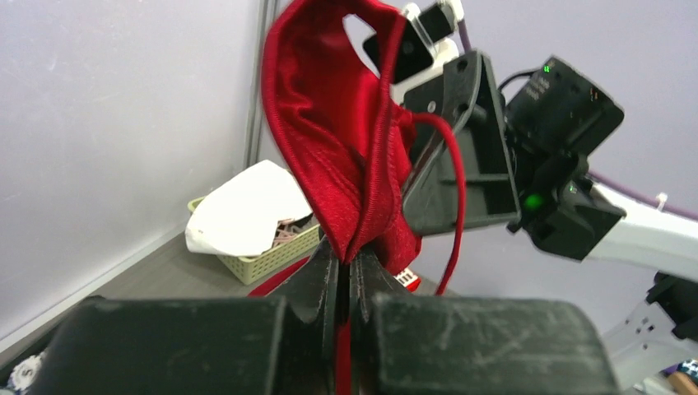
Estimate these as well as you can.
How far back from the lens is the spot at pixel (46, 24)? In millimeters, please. I'd say 424 mm.
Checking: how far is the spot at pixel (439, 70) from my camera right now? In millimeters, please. The camera is 249 mm from the spot at pixel (439, 70).
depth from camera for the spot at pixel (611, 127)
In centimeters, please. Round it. Estimated at 26 cm.
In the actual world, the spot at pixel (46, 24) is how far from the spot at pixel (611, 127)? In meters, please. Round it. Roughly 0.60 m.
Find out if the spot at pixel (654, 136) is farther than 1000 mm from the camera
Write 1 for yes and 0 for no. 0
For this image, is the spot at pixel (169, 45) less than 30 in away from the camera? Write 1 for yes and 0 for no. 1
